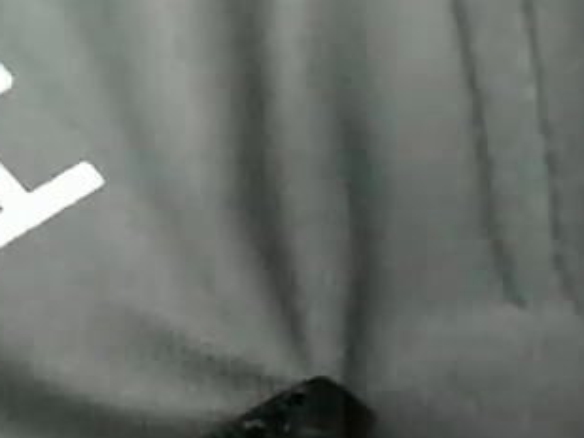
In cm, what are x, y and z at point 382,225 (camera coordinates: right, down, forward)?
(1.2, 0.1, 11.8)

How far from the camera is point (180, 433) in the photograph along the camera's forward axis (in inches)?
5.33

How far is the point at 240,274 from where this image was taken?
12.7cm

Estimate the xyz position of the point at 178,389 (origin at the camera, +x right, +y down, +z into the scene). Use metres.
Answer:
(-0.017, 0.026, 0.134)

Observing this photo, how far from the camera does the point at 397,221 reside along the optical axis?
11.7 centimetres

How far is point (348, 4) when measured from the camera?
10.8 cm

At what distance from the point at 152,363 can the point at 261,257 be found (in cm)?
2.5

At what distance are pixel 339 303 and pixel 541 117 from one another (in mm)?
39

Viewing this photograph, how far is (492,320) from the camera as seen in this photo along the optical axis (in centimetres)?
11.8

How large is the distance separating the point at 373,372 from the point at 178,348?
30 mm

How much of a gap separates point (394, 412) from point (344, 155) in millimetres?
39

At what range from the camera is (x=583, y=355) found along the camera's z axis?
116 millimetres

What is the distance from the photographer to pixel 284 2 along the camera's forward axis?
0.361 feet

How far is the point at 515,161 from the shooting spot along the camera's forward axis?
0.361 ft

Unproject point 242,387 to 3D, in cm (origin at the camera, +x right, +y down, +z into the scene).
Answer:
(-0.8, 2.6, 13.1)

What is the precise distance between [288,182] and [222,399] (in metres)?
0.037

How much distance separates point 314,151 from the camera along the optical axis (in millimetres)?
117
